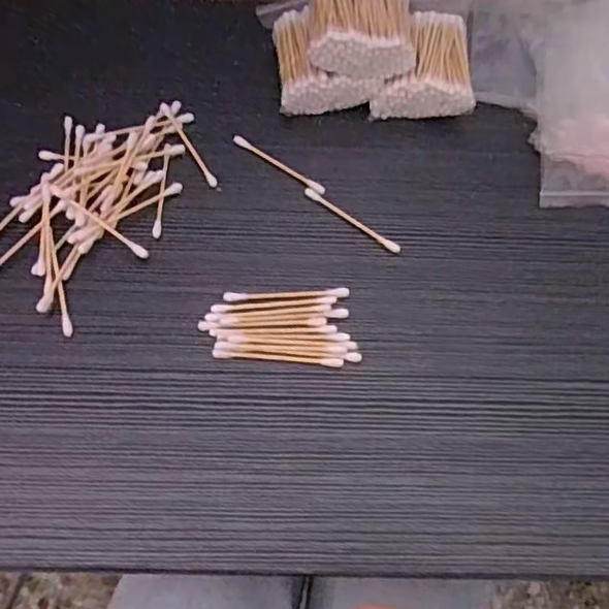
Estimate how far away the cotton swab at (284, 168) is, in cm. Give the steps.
Edge pixels: (233, 137), (325, 192)
Actual size ≈ 6.7 cm
Size in pixels = √((325 − 233)² + (192 − 137)²) = 107 px
Focal length ≈ 610 px
Depth = focal length × actual size / size in pixels = 610 × 6.7 / 107 = 38.2 cm
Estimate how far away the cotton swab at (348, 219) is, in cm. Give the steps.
Edge pixels: (304, 190), (400, 252)
Actual size ≈ 6.9 cm
Size in pixels = √((400 − 304)² + (252 − 190)²) = 114 px
Depth = focal length × actual size / size in pixels = 610 × 6.9 / 114 = 36.9 cm
